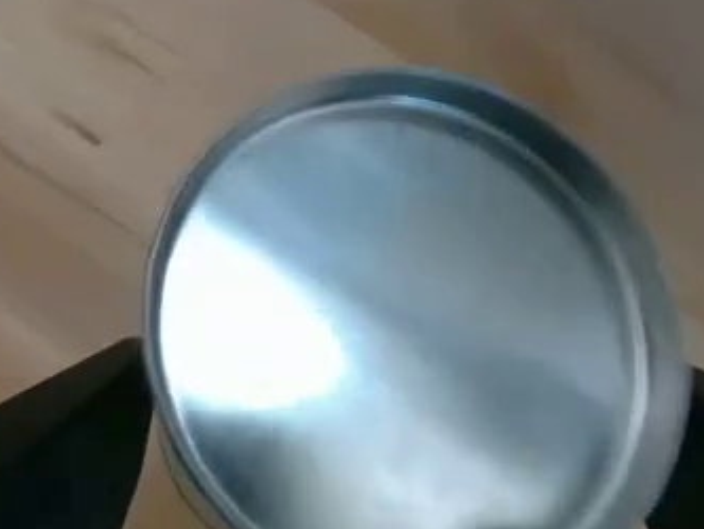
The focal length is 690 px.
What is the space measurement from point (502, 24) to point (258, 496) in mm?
198

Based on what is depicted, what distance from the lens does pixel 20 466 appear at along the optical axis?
0.063m

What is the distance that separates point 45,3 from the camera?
198 mm

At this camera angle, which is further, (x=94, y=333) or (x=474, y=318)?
(x=94, y=333)

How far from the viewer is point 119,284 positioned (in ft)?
0.554

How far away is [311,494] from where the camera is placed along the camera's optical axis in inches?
2.83

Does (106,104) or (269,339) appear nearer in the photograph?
(269,339)

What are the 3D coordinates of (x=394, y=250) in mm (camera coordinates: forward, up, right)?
(84, 2, 5)

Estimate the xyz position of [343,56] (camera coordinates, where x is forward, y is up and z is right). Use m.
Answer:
(0.211, 0.065, -0.003)

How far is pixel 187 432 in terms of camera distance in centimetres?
7.2

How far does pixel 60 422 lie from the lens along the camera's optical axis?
0.234ft

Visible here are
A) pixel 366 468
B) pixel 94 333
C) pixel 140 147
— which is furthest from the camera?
pixel 140 147

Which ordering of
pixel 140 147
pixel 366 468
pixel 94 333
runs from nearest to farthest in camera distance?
1. pixel 366 468
2. pixel 94 333
3. pixel 140 147

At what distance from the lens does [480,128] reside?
92 millimetres

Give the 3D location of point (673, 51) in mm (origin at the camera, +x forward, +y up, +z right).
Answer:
(238, 73, 110)

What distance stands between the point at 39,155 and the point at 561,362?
0.152 m

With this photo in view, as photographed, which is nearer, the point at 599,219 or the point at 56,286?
the point at 599,219

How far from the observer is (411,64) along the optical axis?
215mm

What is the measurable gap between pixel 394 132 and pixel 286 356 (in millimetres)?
34

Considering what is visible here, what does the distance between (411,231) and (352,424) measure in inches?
0.99

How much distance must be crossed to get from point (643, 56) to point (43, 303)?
20.5cm

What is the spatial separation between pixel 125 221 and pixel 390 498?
0.416ft

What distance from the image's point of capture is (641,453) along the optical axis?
3.05 inches
